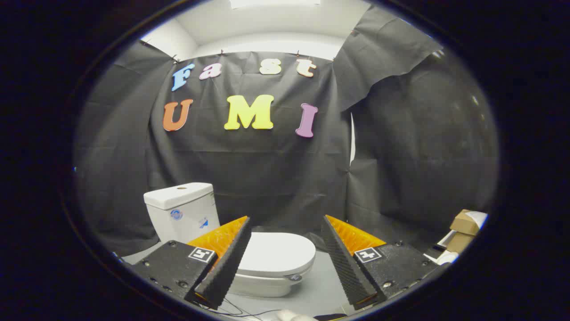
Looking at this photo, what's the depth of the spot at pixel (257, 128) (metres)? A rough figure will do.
About 1.04 metres
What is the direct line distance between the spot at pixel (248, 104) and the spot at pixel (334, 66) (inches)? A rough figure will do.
About 38 inches
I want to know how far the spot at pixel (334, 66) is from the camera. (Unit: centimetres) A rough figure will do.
About 105 centimetres
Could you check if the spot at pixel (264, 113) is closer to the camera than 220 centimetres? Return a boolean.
True
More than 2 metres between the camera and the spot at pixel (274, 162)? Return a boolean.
False
